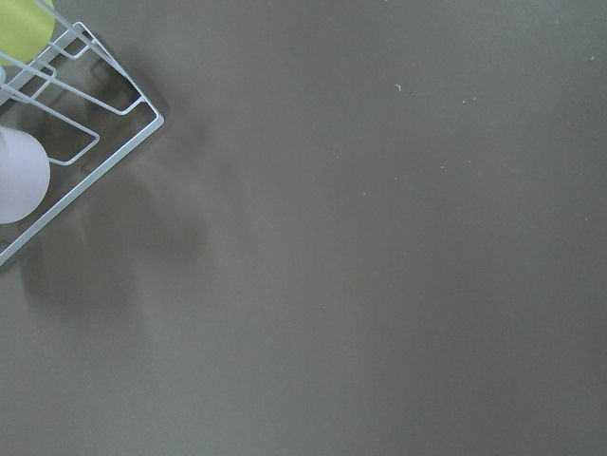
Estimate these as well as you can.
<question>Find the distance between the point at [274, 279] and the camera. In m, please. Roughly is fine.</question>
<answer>The point at [274, 279] lies at roughly 0.41 meters from the camera.</answer>
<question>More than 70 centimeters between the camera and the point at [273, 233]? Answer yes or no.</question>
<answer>no</answer>
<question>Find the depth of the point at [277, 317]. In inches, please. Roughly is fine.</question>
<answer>The z-distance from the camera to the point at [277, 317] is 16 inches.</answer>
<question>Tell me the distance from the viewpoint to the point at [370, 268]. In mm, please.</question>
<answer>The point at [370, 268] sits 404 millimeters from the camera.</answer>
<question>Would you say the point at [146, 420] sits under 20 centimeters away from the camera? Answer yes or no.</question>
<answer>no</answer>
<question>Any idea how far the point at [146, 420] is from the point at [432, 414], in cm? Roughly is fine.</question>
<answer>Measured in 3D, the distance from the point at [146, 420] to the point at [432, 414] is 26 centimeters.</answer>
